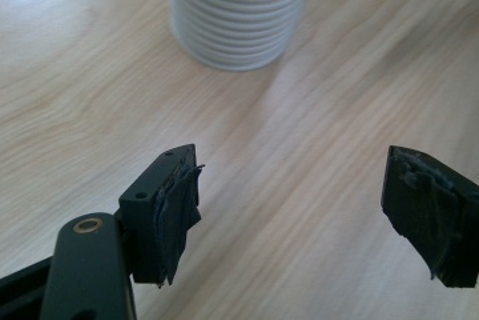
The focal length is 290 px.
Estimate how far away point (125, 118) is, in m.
0.14
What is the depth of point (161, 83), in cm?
15.3
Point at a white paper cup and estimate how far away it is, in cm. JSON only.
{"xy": [232, 32], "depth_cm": 13.6}
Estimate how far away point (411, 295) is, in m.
0.14
